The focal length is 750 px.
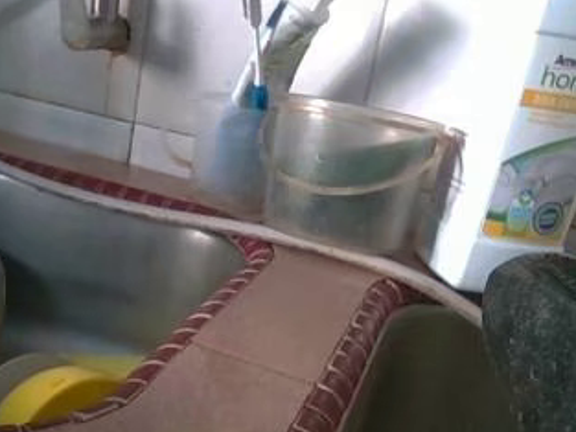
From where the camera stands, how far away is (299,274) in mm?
469

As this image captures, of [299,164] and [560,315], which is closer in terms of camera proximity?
[560,315]

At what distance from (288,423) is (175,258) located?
26.8 cm

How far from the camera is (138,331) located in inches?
22.83

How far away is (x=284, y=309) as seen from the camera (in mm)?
413

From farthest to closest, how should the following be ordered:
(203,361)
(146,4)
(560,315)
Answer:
(146,4) → (203,361) → (560,315)

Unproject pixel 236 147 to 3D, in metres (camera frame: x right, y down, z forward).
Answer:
(-0.040, -0.051, 0.552)

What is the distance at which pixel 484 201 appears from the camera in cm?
47.4

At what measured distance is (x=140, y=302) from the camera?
1.880 feet

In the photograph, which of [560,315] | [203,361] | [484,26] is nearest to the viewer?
[560,315]

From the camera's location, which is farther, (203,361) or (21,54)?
(21,54)

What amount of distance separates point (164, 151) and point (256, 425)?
1.261 ft

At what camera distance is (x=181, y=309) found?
1.831 ft

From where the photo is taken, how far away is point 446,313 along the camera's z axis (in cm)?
49.1

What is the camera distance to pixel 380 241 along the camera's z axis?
493 millimetres

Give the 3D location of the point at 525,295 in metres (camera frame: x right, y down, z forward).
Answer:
(0.029, 0.010, 0.096)

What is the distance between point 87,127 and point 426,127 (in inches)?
12.64

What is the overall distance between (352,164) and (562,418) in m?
0.39

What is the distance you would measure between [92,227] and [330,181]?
20.2cm

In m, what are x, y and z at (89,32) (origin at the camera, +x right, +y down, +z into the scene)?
(-0.155, -0.144, 0.563)

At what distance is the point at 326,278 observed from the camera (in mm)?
470

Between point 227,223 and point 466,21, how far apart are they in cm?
22.5
